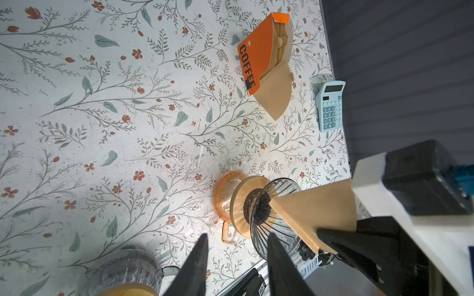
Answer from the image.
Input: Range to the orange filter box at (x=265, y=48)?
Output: 333 mm
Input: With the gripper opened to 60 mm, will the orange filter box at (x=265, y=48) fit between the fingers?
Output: nope
